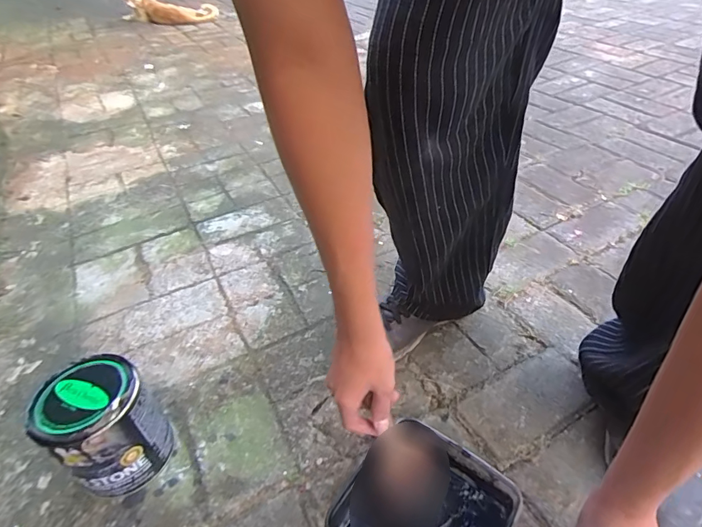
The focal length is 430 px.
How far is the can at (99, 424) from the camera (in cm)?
50.3
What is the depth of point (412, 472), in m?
0.438
